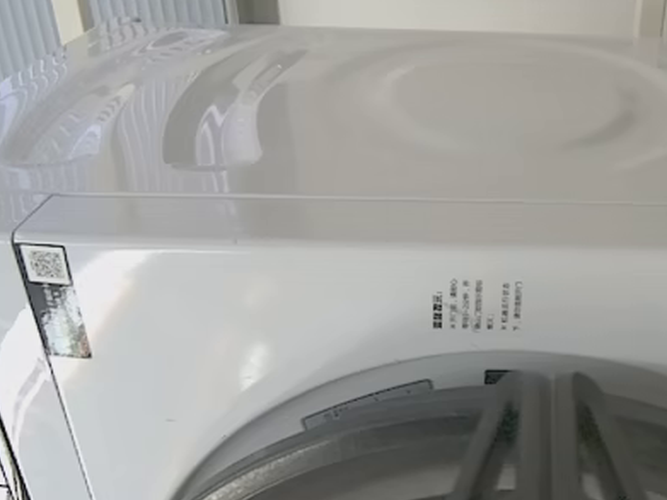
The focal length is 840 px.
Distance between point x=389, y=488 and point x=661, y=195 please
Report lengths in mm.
Around 211 mm.
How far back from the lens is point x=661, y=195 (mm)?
Around 416 mm.
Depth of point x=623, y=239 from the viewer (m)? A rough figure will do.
Around 0.38 m.
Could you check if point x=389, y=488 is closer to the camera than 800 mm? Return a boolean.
True
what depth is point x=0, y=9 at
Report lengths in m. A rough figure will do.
Around 1.30 m.
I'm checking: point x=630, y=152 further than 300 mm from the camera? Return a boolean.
True
